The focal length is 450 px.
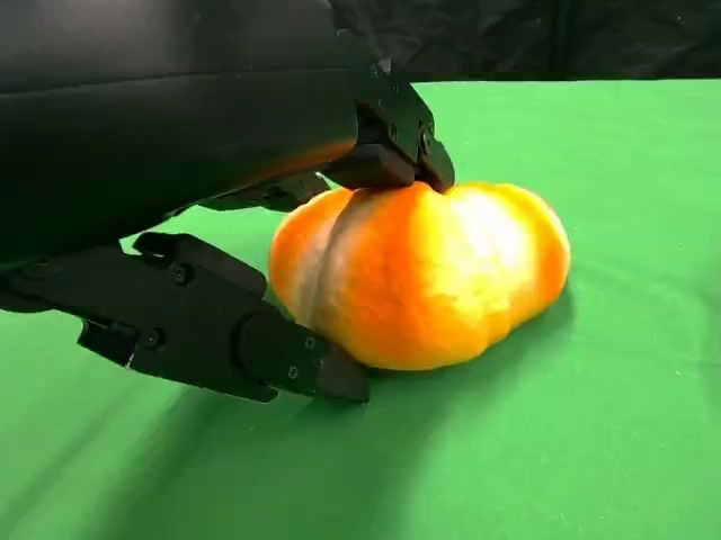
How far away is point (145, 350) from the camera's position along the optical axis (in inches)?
3.19

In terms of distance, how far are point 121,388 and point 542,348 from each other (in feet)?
0.49

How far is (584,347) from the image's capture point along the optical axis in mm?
146

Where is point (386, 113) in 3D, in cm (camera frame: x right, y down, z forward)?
(0.5, -4.2, 11.6)

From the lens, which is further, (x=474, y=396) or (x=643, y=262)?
(x=643, y=262)

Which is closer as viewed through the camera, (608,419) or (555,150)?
(608,419)

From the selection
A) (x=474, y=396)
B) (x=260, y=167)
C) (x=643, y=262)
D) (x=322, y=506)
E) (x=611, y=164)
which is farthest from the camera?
(x=611, y=164)

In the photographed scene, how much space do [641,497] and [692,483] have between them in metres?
0.01

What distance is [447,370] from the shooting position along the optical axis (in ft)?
0.48

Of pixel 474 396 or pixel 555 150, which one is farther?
pixel 555 150

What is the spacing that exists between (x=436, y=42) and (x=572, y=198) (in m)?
0.71

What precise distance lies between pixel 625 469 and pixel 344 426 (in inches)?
2.99

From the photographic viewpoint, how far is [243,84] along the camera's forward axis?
68mm

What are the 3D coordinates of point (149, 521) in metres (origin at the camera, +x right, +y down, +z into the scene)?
(-0.059, 0.068, 0.118)

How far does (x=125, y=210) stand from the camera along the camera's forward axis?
60 millimetres

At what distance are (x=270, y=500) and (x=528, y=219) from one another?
11.2 cm

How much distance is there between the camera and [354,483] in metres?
0.12

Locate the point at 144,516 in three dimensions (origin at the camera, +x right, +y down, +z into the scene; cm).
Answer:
(-6.1, 6.7, 12.0)

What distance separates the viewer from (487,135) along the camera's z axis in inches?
12.69

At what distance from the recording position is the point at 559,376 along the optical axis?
0.14 meters

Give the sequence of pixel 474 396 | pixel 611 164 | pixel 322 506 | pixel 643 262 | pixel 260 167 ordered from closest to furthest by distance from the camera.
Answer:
pixel 260 167
pixel 322 506
pixel 474 396
pixel 643 262
pixel 611 164

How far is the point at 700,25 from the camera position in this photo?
0.65 m

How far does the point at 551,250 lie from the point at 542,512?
0.08 metres
